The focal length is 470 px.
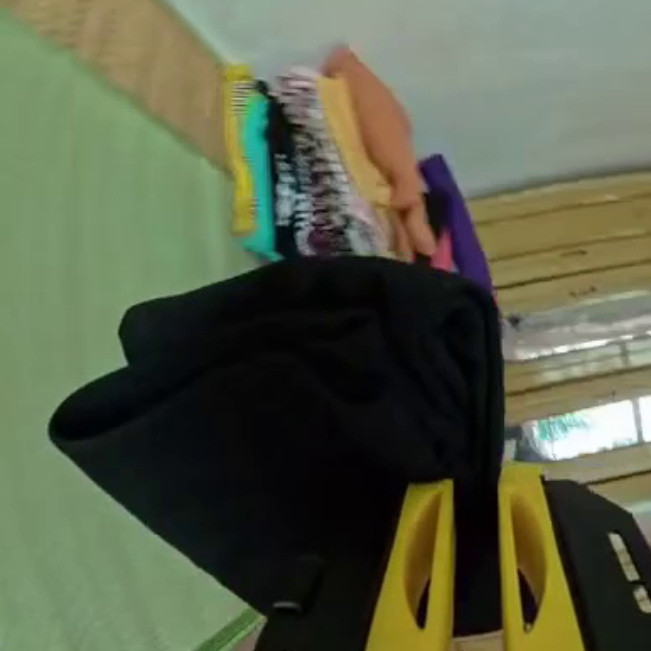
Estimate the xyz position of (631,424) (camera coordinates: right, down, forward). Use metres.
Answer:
(1.066, 0.299, 1.402)

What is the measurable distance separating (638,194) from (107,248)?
1.674 meters

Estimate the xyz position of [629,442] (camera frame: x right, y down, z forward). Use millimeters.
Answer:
(1063, 366, 1393)

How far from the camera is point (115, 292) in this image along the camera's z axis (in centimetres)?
66.0

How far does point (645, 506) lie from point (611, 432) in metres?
0.300

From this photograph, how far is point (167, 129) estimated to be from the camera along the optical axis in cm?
83.5

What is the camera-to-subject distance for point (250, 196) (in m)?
0.976

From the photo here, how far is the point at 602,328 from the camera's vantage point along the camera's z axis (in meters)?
1.482

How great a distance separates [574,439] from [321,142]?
4.178 feet

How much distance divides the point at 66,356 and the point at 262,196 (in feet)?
1.771

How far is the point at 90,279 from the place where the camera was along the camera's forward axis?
2.056 ft

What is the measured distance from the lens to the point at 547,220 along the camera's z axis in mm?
1617

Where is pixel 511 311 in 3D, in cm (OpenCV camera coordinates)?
(64.6, -7.2, 161.1)

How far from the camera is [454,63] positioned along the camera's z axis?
109.7 cm

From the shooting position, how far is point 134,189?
735mm

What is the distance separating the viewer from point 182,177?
85.0cm
